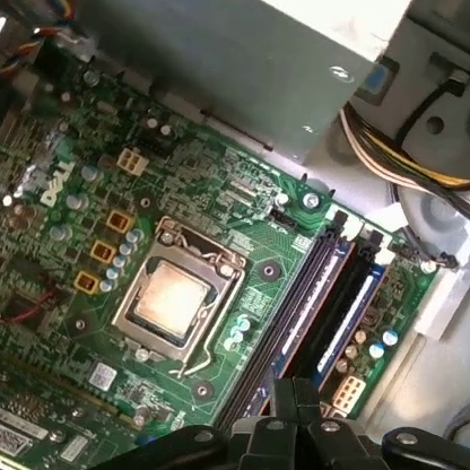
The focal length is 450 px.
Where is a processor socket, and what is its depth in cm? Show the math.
Pixel: (184, 287)
Endpoints: (152, 349), (207, 239)
Apparent span = √((207 - 152)² + (349 - 239)²) = 123 px
Actual span ≈ 6.6 cm
Depth = focal length × actual span / apparent span = 450 × 6.6 / 123 = 24.1 cm
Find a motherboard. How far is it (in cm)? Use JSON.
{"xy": [157, 273], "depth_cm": 23.6}
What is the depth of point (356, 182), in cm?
24.8
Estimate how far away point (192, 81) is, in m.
0.194
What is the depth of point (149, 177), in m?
0.237
